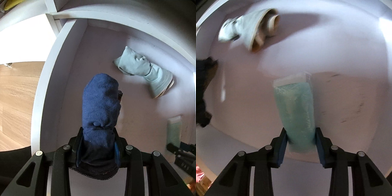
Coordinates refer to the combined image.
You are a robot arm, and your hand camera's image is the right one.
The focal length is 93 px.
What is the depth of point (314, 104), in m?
0.12
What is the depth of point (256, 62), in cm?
11.1
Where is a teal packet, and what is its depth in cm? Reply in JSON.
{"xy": [294, 105], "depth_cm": 8.6}
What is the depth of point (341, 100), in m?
0.11
